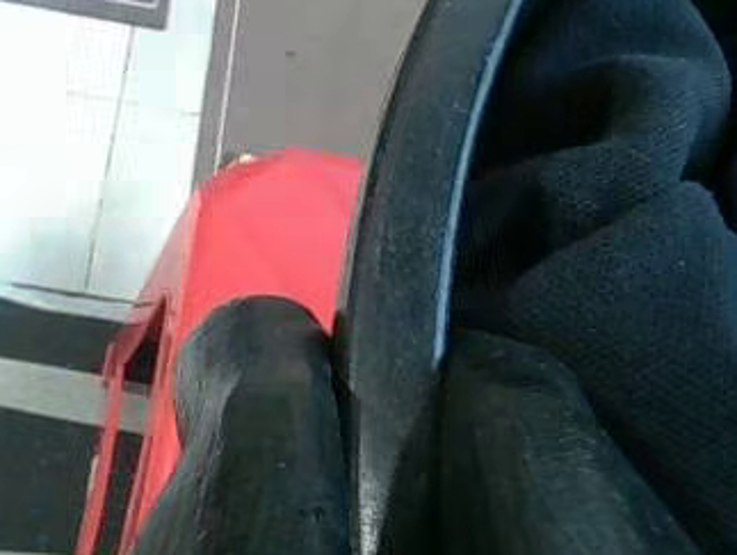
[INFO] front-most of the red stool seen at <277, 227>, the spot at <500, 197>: the spot at <500, 197>
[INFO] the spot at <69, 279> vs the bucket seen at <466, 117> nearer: the bucket seen at <466, 117>
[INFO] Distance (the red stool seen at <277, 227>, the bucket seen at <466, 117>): 346 millimeters
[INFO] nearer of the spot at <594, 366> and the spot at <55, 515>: the spot at <594, 366>
